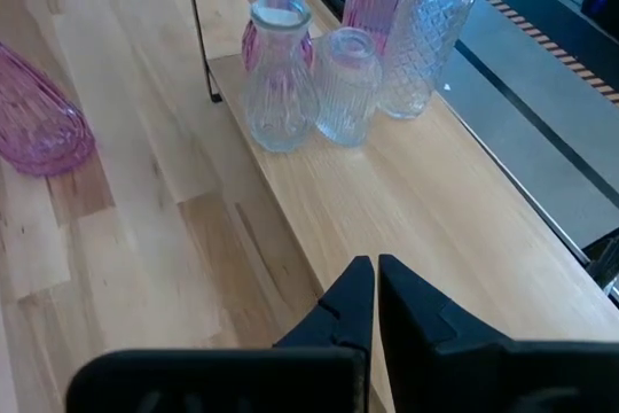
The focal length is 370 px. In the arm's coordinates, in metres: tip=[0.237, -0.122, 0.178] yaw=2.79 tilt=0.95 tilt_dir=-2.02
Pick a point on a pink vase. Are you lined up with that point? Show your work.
Pink vase: pixel (28, 118)
Going straight down, the gripper lands at: (318, 377)
Error right in the image ≈ -0.236 m
Error up in the image ≈ 0.168 m
Image right, in the arm's axes = (cos(yaw), sin(yaw)) = (cos(2.79), sin(2.79)) = (-0.939, 0.344)
Image up, in the arm's axes = (-sin(yaw), cos(yaw)) = (-0.344, -0.939)
Move = error right × image right + error up × image up = -0.236 × (-0.939, 0.344) + 0.168 × (-0.344, -0.939) = (0.164, -0.239) m
Goal = tip + move = (0.237, -0.122) + (0.164, -0.239) = (0.401, -0.361) m
Distance to move = √(0.164² + (-0.239)²) = 0.290 m
Lined up (within 0.02 m)? 0.290 ≥ 0.02, so no
